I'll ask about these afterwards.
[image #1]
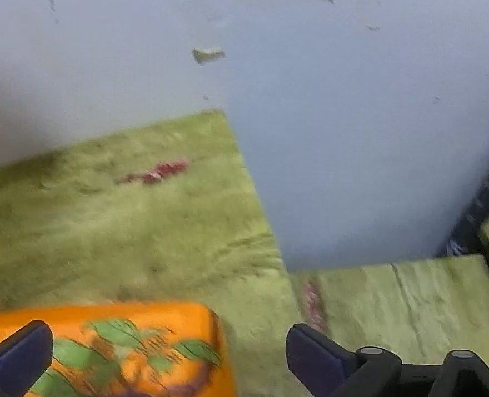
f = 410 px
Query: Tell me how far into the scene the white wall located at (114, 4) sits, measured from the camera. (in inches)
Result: It's about 12.4 inches away.
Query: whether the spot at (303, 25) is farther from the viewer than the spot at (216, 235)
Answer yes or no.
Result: yes
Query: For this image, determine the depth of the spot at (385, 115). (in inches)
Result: Depth: 19.5 inches.
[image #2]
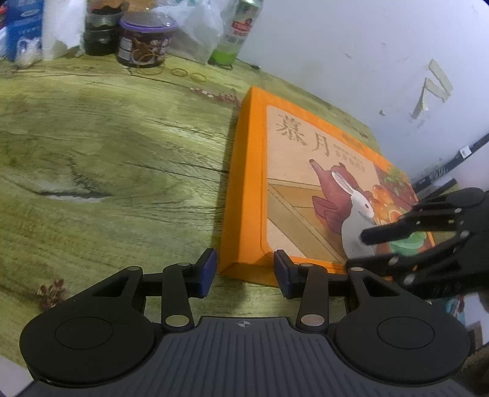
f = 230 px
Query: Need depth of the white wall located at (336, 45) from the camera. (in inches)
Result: It's 16.2 inches away.
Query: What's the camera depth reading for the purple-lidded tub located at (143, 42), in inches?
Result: Looks like 10.6 inches.
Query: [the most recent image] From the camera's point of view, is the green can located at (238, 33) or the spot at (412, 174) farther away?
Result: That's the spot at (412, 174).
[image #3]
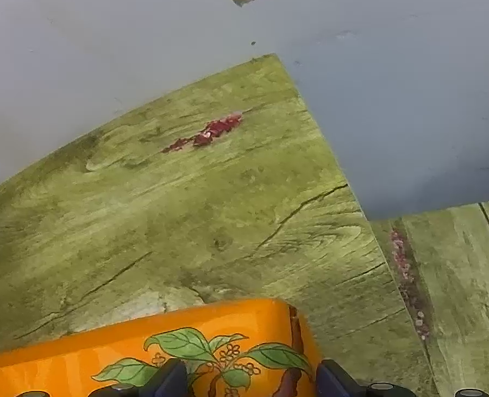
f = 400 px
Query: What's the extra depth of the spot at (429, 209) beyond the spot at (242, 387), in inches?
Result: Close to 20.1 inches.
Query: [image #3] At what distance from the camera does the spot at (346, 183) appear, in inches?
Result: It's roughly 10.4 inches from the lens.
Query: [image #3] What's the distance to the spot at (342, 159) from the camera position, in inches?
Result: The depth is 19.9 inches.
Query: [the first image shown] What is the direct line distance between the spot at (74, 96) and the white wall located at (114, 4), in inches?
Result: About 4.0 inches.
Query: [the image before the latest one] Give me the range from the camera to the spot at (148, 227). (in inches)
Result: Depth: 7.7 inches.
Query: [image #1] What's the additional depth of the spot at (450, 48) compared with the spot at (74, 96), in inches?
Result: About 2.8 inches.
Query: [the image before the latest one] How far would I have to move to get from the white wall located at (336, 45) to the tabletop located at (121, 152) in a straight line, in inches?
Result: approx 19.6 inches
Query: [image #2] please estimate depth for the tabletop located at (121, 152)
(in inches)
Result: 8.7 inches.
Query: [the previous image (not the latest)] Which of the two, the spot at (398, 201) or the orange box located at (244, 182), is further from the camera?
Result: I'd go with the spot at (398, 201).
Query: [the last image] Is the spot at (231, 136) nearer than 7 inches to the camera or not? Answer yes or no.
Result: no
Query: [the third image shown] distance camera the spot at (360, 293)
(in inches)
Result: Around 8.7 inches.
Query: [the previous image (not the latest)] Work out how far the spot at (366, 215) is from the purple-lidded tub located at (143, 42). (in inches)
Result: Estimated: 15.9 inches.
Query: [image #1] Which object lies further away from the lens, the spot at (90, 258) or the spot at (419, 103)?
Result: The spot at (419, 103) is the more distant one.
